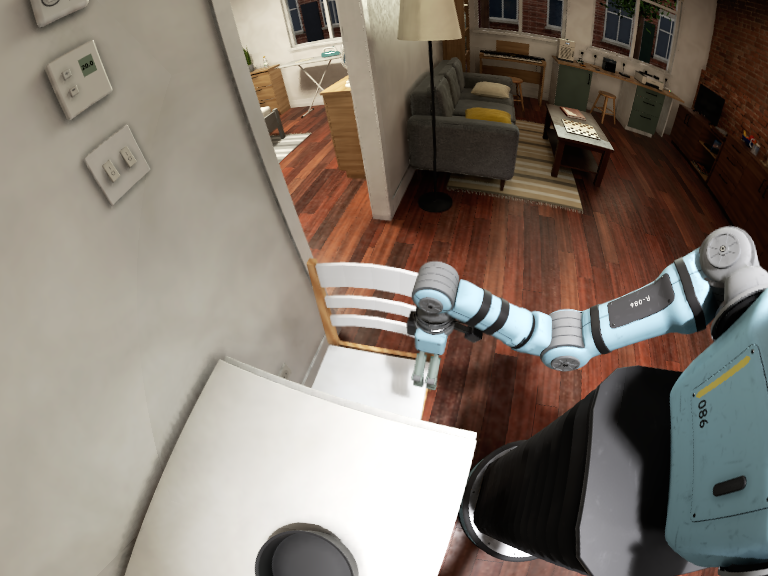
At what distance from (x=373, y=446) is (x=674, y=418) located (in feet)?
1.952

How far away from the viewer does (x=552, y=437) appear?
462mm

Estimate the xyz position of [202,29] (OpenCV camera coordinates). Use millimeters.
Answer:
(-460, -655, 510)

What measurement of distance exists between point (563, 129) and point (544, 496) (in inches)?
116.42

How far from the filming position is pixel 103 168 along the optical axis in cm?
41.4

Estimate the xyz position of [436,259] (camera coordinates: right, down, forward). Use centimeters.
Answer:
(34.3, -18.6, 203.0)

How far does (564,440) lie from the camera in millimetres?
410

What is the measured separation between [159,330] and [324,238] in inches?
67.43

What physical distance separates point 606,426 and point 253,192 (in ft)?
3.406

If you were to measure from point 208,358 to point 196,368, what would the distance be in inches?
2.14

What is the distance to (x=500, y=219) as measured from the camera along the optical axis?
2.219 metres

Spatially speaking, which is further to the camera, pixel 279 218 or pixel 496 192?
pixel 496 192

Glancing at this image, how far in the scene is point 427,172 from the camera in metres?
2.719

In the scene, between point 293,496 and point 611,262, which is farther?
point 611,262

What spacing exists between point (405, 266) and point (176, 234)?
1.513 metres

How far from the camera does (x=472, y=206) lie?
234.4cm

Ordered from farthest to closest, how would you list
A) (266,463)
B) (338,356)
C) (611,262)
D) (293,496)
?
(611,262) > (338,356) > (266,463) > (293,496)

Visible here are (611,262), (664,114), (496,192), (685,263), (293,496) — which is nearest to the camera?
(685,263)

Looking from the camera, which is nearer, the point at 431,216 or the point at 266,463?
the point at 266,463

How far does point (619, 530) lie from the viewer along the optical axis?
0.738 ft

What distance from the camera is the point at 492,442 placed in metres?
1.281

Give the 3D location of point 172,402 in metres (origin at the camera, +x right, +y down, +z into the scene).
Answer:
(-0.587, 0.318, 0.696)

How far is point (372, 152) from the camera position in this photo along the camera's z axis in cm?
190.0
